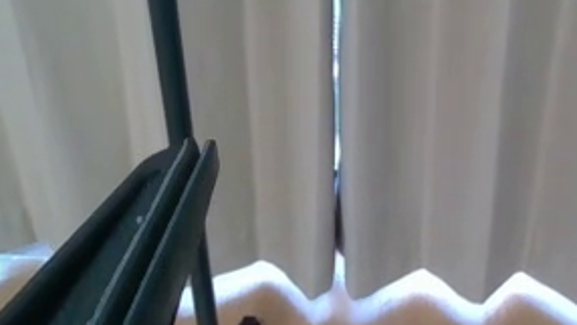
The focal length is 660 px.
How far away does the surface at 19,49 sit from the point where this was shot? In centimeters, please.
96.3 cm
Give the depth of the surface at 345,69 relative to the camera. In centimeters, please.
84.4 cm
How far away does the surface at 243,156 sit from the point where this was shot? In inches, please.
38.9 in
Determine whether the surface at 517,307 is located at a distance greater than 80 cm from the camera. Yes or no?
yes
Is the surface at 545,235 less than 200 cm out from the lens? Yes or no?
yes
